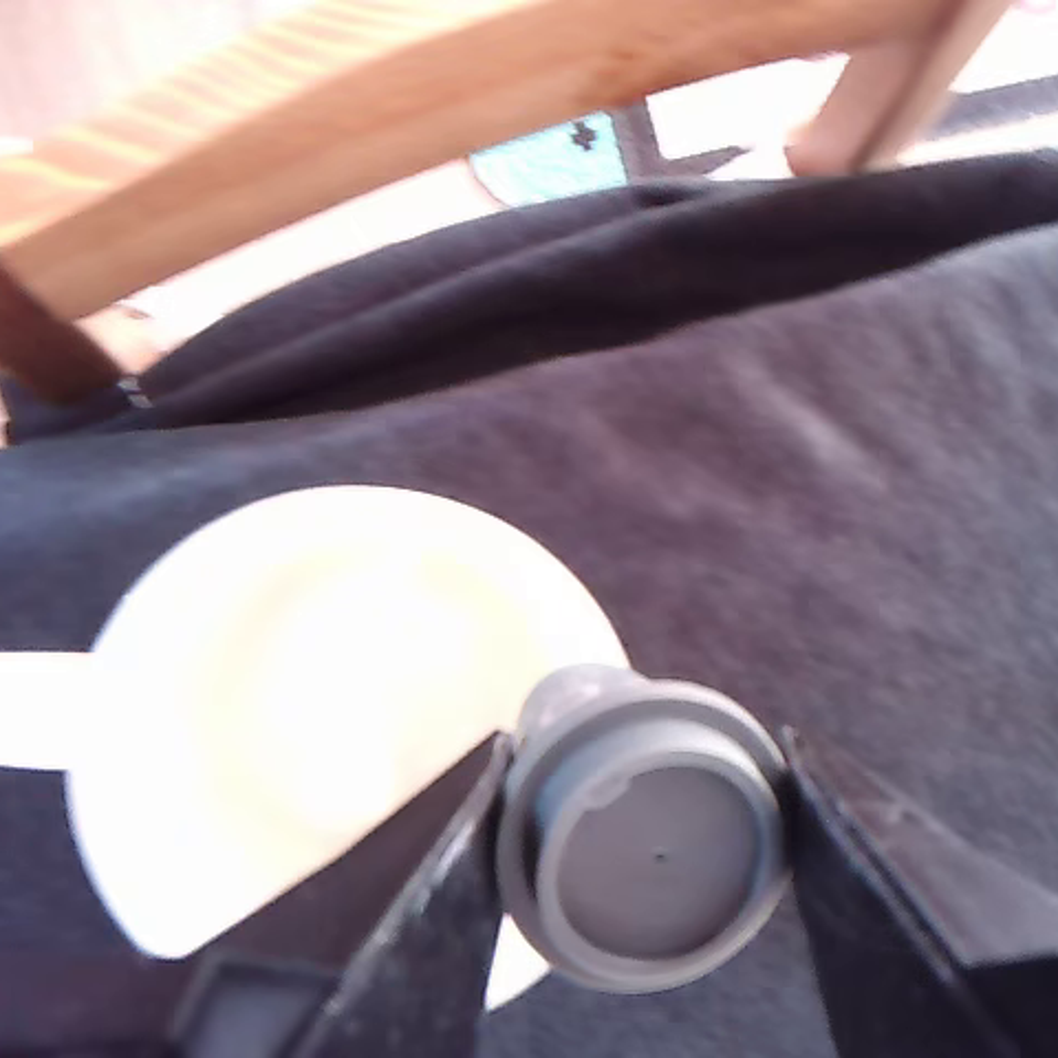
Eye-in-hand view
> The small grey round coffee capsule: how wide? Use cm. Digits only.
3.2
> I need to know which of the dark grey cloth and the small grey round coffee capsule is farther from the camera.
dark grey cloth
